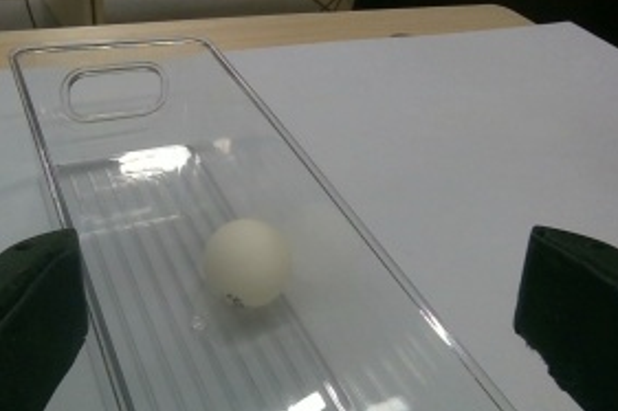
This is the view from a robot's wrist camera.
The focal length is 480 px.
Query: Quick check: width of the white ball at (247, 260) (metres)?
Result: around 0.037 m
